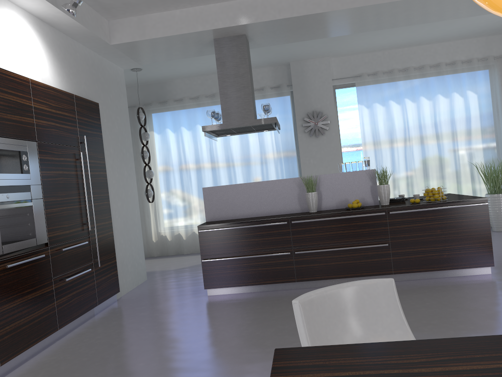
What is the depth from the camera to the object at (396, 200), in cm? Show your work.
Opposite edges: (389, 200), (405, 199)
Actual size across the line of sight ≈ 19.4 cm
Apparent size = √((405 − 389)² + (200 − 199)²) = 16 px
Focal length ≈ 430 px
Depth = focal length × actual size / apparent size = 430 × 19.4 / 16 = 521.4 cm
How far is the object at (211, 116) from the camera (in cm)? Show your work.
Opposite edges: (212, 109), (212, 124)
Actual size across the line of sight ≈ 20.1 cm
Apparent size = 124 − 109 = 15 px
Depth = focal length × actual size / apparent size = 430 × 20.1 / 15 = 576.2 cm
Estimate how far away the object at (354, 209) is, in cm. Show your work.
Opposite edges: (345, 209), (364, 208)
Actual size across the line of sight ≈ 22.2 cm
Apparent size = √((364 − 345)² + (209 − 208)²) = 19 px
Depth = focal length × actual size / apparent size = 430 × 22.2 / 19 = 502.4 cm
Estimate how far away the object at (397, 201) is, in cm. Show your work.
Opposite edges: (389, 201), (405, 201)
Actual size across the line of sight ≈ 19.8 cm
Apparent size = 405 − 389 = 16 px
Depth = focal length × actual size / apparent size = 430 × 19.8 / 16 = 532.1 cm
